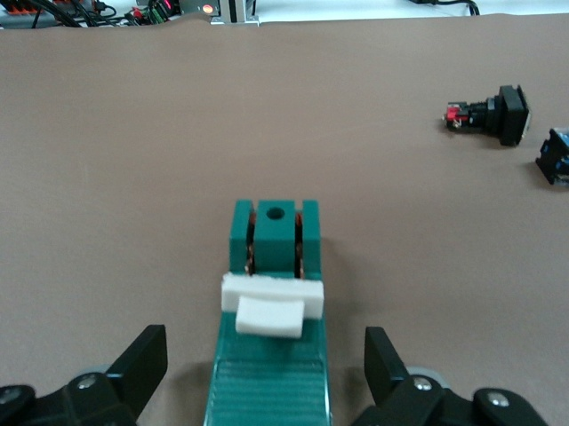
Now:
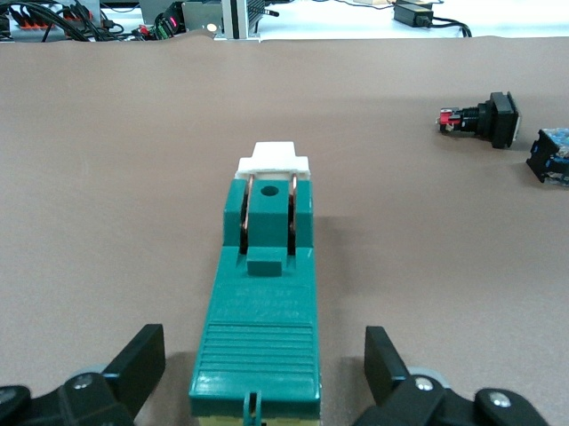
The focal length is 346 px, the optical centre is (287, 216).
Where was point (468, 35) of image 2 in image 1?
[475, 13]
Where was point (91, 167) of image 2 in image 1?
[91, 173]
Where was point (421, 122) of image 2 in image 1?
[427, 117]
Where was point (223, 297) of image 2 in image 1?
[232, 330]
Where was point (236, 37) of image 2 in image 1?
[234, 21]
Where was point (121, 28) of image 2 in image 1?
[113, 11]
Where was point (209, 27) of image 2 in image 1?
[205, 8]
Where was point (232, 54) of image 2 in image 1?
[230, 41]
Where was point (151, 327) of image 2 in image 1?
on the gripper
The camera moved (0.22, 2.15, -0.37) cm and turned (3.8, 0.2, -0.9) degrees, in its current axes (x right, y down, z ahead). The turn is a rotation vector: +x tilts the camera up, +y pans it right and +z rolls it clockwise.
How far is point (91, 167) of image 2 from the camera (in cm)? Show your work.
Match in image 1: (91, 173)
Lens distortion: small
Corrected for the turn = (91, 173) rotated by (-3.8, -0.2, 0.9) degrees = (91, 193)
Parallax in y = 193 - 167 = 26 px
Pixels from centre = 193 - 216 = -23 px
Depth = (focal length * move down - pixels from centre * move ahead) / parallax = (346 * 2.15 - (-23) * (-0.37)) / 26 = (743.9 - 8.51) / 26 = 735.39 / 26 = 28.3 cm
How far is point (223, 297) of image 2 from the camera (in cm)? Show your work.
Match in image 1: (232, 330)
Lens distortion: small
Corrected for the turn = (232, 330) rotated by (-3.8, -0.2, 0.9) degrees = (227, 355)
Parallax in y = 355 - 297 = 58 px
Pixels from centre = 355 - 216 = 139 px
Depth = (focal length * move down - pixels from centre * move ahead) / parallax = (346 * 2.15 - 139 * (-0.37)) / 58 = (743.9 - (-51.43)) / 58 = 795.33 / 58 = 13.7 cm
